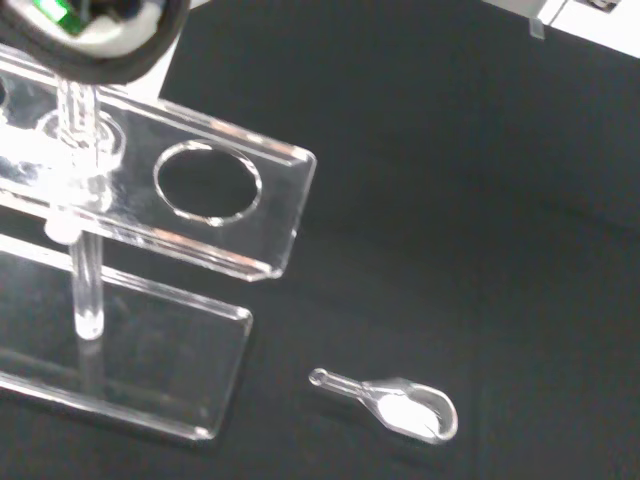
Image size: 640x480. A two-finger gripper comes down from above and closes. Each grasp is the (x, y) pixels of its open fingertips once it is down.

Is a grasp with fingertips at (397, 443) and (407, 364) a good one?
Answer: Yes

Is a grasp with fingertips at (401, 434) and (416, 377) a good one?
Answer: Yes

